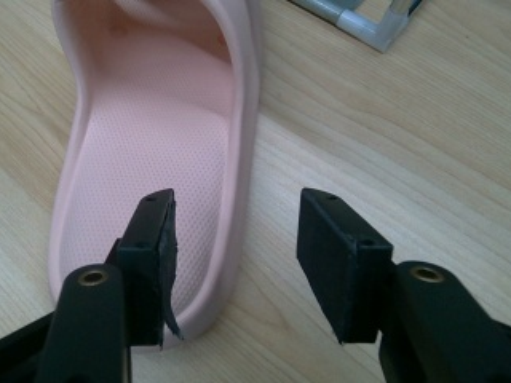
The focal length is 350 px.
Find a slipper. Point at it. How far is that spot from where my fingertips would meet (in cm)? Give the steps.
Where the fingertips would meet: at (236, 211), depth ~ 11.2 cm
Slipper: at (163, 55), depth ~ 20.1 cm
Forward = object depth - fingertip depth = 20.1 - 11.2 = 8.9 cm
Right of the fingertips ~ -3.5 cm
Down from the fingertips ~ -8.6 cm
Distance = sqrt(forward**2 + right**2 + down**2) = sqrt(8.9**2 + (-3.5)**2 + (-8.6)**2) = 12.9 cm
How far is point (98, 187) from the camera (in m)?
0.157
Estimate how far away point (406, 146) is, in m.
0.194
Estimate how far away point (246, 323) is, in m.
0.162
